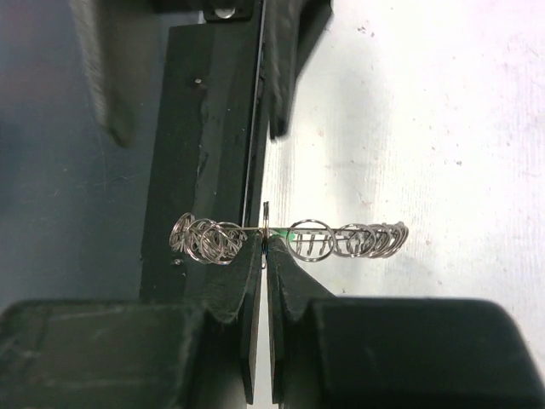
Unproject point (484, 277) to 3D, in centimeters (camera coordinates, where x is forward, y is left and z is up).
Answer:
(34.4, -22.2, -7.7)

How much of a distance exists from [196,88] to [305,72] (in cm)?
14.9

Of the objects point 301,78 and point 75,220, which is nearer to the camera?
point 301,78

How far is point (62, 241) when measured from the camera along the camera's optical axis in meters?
0.480

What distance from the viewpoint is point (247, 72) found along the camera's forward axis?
440 mm

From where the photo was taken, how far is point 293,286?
0.089 metres

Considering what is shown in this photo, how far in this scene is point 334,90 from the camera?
16.12 inches

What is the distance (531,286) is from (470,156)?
14.5cm

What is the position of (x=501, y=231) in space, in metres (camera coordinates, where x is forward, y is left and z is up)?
(0.346, -0.240, -0.029)

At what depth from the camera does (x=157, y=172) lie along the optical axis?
45.4cm

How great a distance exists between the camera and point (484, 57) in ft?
1.219

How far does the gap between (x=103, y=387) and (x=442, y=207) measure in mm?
390

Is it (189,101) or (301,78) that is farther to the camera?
(189,101)

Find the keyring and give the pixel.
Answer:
(358, 240)

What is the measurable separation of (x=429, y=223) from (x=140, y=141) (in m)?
0.387

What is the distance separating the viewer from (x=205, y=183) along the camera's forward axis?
435 mm

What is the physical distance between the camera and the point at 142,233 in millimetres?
449

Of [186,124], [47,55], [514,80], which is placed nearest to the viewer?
[514,80]
